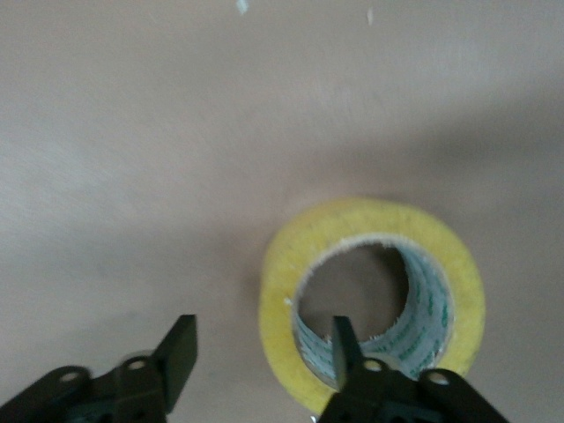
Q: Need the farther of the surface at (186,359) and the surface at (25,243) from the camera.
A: The farther one is the surface at (25,243).
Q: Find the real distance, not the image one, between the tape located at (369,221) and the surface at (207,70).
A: Around 0.119 m, point to point.
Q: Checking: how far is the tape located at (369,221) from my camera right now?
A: That's 0.149 m.
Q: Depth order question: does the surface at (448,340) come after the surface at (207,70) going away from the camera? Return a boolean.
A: false
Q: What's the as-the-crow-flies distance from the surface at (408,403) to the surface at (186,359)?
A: roughly 0.090 m
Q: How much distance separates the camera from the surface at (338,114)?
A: The camera is 0.191 m from the surface at (338,114).
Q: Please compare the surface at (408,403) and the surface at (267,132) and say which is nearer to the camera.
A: The surface at (408,403) is closest.
